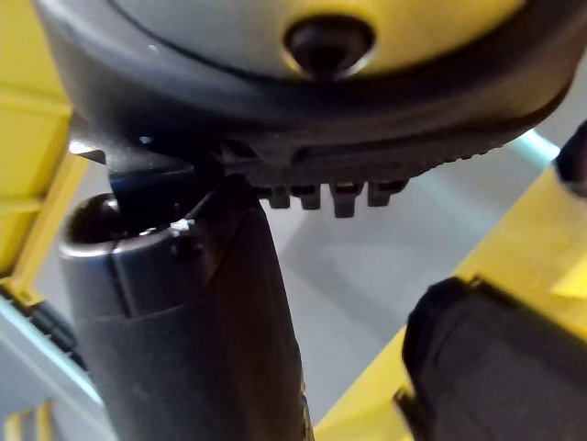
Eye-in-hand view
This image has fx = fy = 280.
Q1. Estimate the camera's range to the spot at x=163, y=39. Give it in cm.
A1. Approx. 4.4 centimetres.

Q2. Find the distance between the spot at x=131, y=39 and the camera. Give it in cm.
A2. Approx. 4.3 centimetres.

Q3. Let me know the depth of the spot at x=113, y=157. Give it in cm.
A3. Approx. 5.9 centimetres.

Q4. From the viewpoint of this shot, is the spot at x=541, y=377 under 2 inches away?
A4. No.

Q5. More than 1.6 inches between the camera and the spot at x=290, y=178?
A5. Yes.

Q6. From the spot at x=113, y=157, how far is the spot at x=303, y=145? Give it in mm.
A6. Approx. 40 millimetres.

